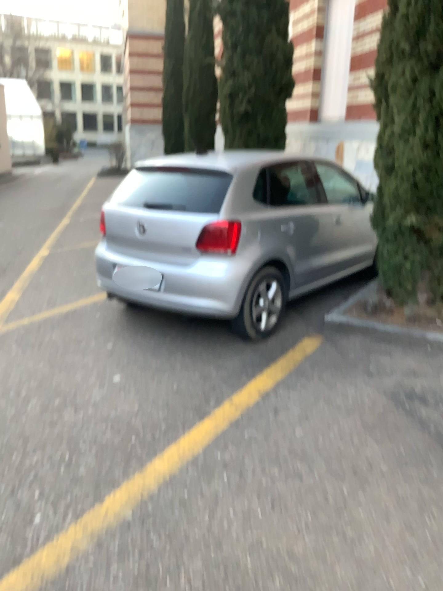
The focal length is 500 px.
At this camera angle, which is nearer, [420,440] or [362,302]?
[420,440]

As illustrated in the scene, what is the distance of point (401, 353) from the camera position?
3.68 m

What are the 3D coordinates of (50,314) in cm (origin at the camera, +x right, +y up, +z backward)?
(-151, -22, -443)

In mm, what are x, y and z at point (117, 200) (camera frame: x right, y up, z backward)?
(-824, 706, -3980)

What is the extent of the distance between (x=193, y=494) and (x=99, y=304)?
2729mm

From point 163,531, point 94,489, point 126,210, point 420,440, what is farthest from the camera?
point 126,210

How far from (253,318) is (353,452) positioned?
4.75 feet

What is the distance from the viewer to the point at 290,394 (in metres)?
3.09

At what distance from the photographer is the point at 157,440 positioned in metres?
2.63

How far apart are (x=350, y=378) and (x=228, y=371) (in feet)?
2.69

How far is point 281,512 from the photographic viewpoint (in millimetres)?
2127

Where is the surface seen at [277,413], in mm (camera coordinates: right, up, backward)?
(326, -718, -2875)

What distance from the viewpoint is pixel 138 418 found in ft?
9.33

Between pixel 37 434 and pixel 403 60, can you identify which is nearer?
pixel 37 434

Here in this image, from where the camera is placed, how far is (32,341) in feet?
12.8

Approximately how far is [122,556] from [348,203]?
3926 millimetres

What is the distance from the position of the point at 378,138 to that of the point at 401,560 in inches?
124

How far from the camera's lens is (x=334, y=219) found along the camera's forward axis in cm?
459

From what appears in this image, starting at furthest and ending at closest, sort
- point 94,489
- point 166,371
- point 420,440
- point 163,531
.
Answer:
point 166,371 → point 420,440 → point 94,489 → point 163,531

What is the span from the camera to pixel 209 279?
3.51 meters

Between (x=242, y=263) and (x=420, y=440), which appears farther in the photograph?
(x=242, y=263)

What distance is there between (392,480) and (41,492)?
161 centimetres

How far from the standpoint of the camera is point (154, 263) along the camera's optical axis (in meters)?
3.72
